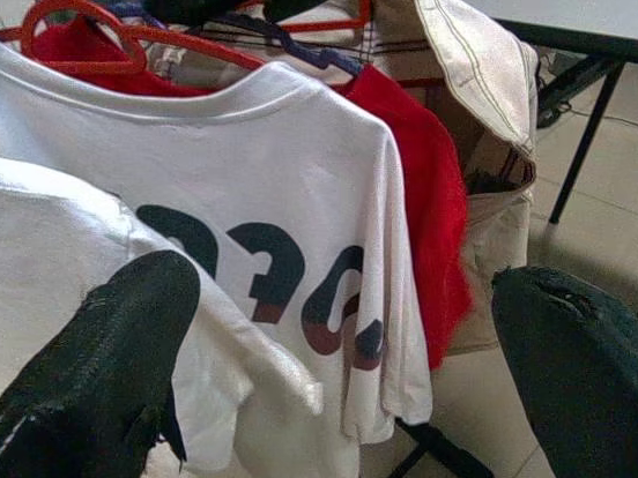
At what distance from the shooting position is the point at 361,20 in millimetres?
353

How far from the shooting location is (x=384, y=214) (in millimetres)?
278

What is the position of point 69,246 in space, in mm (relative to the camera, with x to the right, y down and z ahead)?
(-90, 3, 167)

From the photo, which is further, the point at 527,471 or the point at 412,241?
the point at 527,471

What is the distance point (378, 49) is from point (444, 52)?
6.4 centimetres

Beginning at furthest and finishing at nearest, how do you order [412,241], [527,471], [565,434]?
[527,471], [412,241], [565,434]

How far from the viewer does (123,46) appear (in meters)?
0.25

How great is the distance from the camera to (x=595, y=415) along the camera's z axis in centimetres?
7.0

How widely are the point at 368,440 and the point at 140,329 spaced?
368mm

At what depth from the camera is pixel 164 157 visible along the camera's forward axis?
27.3cm

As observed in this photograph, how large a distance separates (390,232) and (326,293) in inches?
2.68

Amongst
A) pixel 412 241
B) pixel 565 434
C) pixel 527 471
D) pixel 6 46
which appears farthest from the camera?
pixel 527 471

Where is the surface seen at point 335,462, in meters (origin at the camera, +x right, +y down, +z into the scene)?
(0.016, 0.212, 0.447)

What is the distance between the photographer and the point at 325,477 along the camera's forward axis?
0.47 metres

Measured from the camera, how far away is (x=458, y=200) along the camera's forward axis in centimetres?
29.5

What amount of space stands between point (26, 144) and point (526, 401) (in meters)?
0.30

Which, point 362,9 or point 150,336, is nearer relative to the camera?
point 150,336

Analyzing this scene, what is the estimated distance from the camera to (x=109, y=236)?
6.36 inches

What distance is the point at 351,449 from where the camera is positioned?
43.6cm

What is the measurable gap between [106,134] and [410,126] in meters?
0.18

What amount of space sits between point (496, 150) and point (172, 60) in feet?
0.80

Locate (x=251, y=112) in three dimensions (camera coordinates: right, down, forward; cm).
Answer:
(-3.6, -6.7, 24.8)

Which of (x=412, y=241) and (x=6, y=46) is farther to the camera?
(x=412, y=241)
